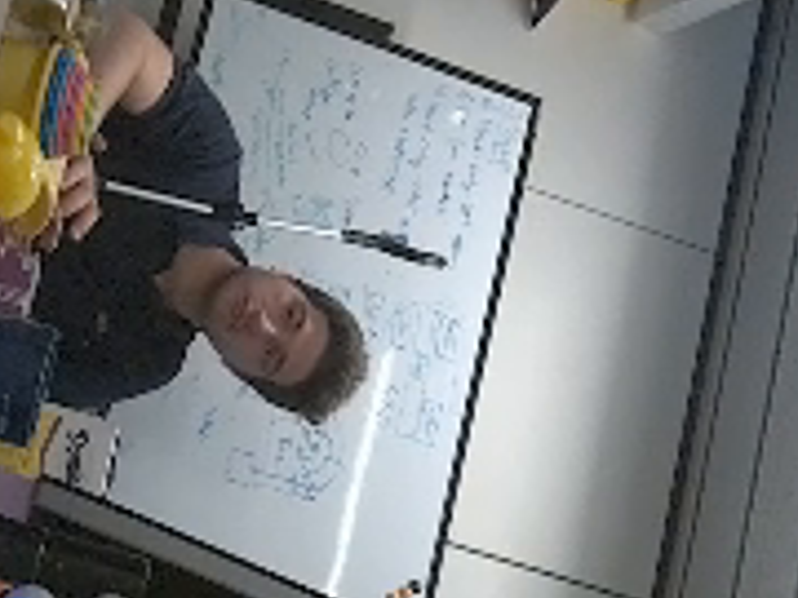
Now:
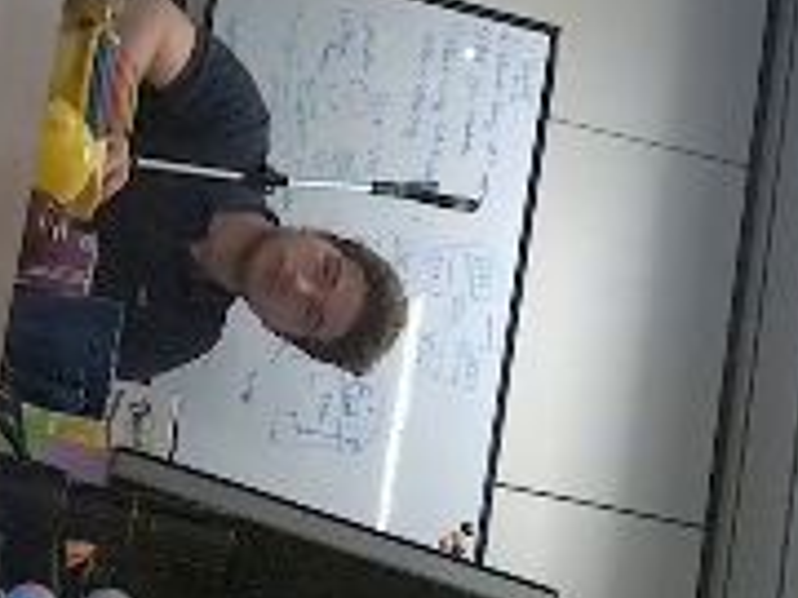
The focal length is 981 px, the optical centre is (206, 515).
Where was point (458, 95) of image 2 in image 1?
[438, 154]
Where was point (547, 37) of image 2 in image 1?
[528, 107]
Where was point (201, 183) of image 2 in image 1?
[171, 214]
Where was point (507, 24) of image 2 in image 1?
[490, 90]
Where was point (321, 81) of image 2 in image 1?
[303, 127]
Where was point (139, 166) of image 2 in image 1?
[107, 189]
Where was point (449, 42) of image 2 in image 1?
[433, 102]
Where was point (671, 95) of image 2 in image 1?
[646, 176]
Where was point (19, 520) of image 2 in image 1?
out of view
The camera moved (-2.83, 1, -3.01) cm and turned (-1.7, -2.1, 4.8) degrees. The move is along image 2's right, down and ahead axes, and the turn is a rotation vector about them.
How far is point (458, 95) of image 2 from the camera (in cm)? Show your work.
Same point in image 1: (438, 154)
Lens distortion: small, but non-square pixels can throw off triangulation
Estimated depth ≈ 218.4 cm
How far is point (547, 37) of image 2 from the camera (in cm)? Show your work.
Same point in image 1: (528, 107)
Lens distortion: small, but non-square pixels can throw off triangulation
Estimated depth ≈ 220.8 cm
